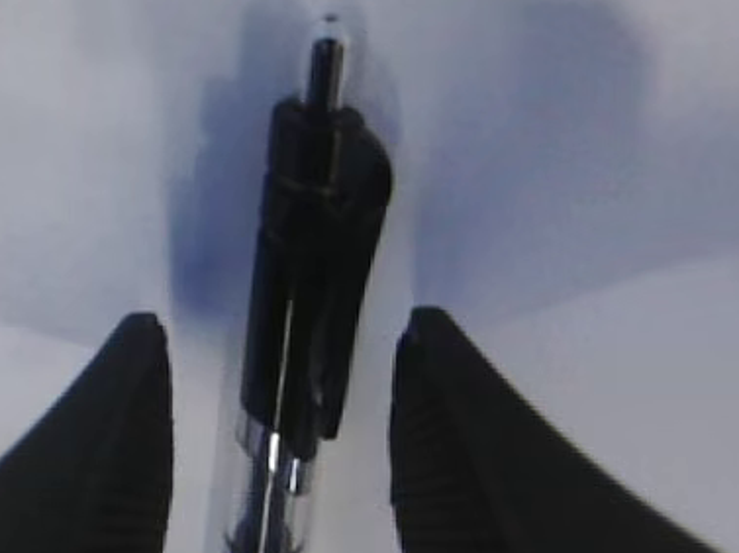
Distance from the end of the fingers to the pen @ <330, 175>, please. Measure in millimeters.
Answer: 22
